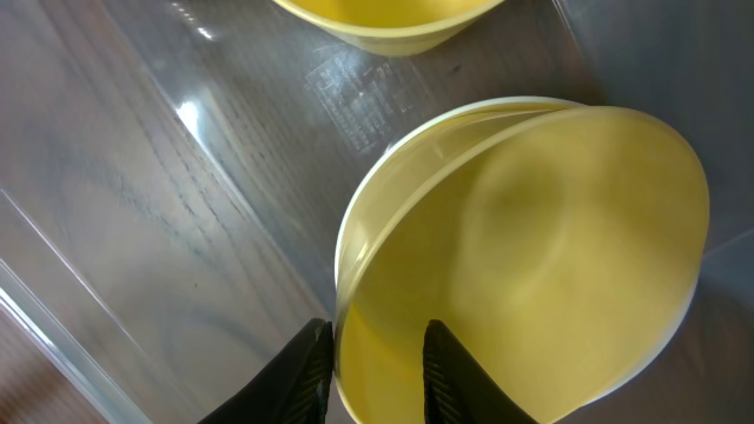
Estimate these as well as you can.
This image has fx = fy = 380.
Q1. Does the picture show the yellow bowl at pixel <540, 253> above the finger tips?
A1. yes

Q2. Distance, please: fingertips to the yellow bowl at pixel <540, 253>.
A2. 3.3 inches

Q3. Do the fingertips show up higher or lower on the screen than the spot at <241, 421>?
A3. higher

